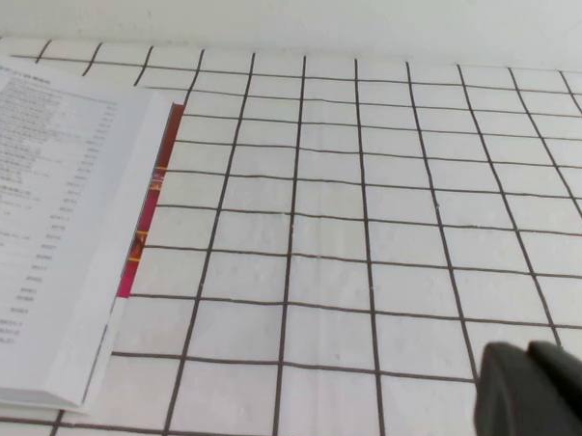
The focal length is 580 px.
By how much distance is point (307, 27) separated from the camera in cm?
52.8

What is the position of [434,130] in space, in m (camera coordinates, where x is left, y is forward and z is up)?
(-0.113, 0.462, 0.069)

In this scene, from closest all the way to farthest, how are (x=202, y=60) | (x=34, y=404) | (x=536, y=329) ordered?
(x=34, y=404) → (x=536, y=329) → (x=202, y=60)

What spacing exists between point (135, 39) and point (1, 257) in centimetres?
28.4

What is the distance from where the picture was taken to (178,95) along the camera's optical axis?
47.7 centimetres

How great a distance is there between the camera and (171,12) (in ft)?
1.709

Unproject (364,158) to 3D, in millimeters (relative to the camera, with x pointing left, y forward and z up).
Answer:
(-54, 429, 43)

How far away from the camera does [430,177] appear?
41.8 centimetres

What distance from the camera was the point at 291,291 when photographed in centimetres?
32.8

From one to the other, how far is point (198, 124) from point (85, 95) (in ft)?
0.307

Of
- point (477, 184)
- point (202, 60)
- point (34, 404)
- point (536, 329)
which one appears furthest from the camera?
point (202, 60)

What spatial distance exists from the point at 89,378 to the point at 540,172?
0.336m

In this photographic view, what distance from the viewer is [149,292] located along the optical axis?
320 millimetres

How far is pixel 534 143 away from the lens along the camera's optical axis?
1.504ft

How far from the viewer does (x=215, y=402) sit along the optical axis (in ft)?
0.896

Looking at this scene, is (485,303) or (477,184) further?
(477,184)

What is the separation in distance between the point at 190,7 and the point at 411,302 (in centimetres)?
33.7

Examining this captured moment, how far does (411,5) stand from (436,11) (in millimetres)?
23

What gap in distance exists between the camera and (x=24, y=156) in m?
0.395

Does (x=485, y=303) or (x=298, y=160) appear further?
(x=298, y=160)

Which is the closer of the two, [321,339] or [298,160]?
[321,339]

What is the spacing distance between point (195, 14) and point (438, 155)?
25.0 centimetres

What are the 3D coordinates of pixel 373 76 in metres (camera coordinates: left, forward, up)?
(-0.072, 0.520, 0.125)
